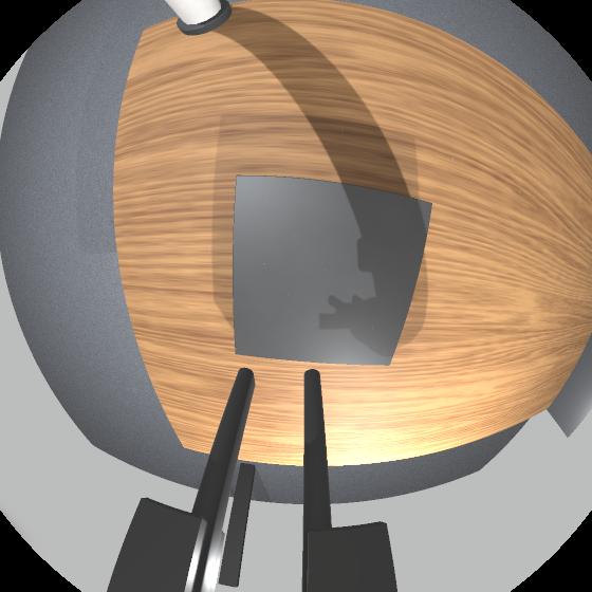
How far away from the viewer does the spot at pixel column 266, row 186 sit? 23.3 cm
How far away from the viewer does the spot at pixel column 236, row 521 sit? 145.4 cm
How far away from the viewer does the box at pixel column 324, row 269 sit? 26.9 cm
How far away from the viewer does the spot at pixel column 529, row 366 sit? 39.1 cm
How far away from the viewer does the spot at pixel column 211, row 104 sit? 21.7 cm
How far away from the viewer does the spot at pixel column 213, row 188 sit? 26.7 cm
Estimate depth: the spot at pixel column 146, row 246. 29.9 cm
